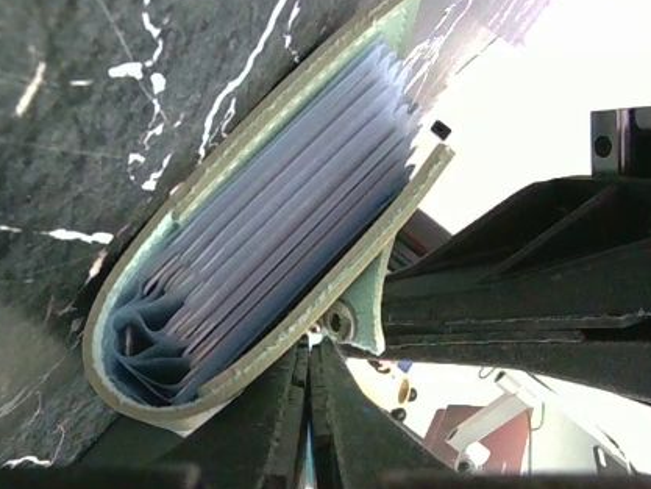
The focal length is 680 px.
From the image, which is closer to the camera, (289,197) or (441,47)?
(289,197)

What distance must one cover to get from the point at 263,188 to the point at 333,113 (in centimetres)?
1.9

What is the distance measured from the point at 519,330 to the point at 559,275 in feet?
0.049

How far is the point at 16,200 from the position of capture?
0.205 ft

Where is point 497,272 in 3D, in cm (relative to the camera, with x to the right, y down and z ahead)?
(3.9, 0.7, 15.5)

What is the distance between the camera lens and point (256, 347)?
0.113 m

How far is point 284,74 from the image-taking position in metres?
0.108

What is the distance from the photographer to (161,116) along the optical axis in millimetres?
78

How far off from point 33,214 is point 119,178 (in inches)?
0.55

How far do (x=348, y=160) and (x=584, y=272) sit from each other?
0.185 ft

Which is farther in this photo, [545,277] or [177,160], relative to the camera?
[545,277]

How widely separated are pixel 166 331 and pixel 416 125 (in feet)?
0.210

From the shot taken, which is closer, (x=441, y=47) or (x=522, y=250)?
(x=522, y=250)

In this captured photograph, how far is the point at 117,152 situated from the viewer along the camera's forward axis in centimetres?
7.4

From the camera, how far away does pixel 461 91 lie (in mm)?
377

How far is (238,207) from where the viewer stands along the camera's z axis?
0.356 feet

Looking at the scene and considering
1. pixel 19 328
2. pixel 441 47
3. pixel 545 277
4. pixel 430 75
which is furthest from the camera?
pixel 430 75

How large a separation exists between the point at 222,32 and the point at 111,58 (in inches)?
0.75

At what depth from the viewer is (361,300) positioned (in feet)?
0.463

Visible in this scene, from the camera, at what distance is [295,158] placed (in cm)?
11.4

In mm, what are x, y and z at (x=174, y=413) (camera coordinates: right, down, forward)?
(-24, 26, 104)

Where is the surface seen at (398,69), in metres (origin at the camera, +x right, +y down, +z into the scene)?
(0.014, -0.033, 0.128)

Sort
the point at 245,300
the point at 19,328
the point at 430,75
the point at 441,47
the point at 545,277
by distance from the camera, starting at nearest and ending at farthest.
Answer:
the point at 19,328 < the point at 245,300 < the point at 545,277 < the point at 441,47 < the point at 430,75
